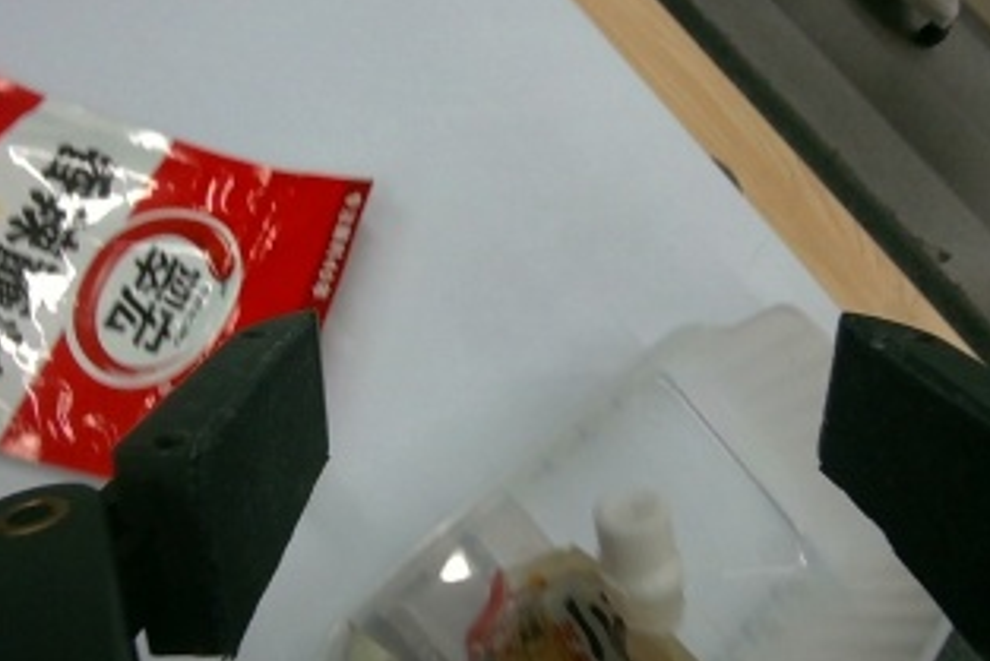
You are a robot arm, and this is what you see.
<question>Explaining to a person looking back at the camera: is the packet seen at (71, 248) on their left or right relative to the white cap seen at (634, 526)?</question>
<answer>Right.</answer>
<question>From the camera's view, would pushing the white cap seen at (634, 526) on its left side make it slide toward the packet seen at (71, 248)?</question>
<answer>No.</answer>
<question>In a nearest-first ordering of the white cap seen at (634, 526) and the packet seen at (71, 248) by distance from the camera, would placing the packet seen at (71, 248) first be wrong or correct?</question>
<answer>Wrong.</answer>
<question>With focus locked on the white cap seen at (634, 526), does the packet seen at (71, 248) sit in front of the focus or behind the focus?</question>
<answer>Behind the focus.</answer>
